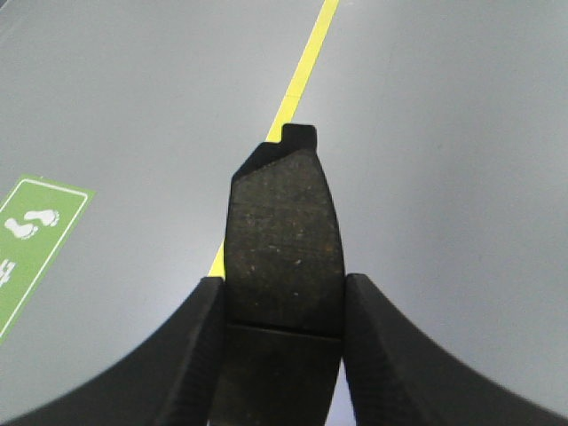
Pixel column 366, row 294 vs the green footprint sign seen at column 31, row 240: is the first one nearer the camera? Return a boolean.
true
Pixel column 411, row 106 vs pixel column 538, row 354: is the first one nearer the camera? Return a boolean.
false
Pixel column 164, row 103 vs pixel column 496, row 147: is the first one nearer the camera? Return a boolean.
false
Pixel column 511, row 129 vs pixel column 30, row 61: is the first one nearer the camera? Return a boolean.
true
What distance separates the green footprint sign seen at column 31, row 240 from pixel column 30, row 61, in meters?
0.84 m
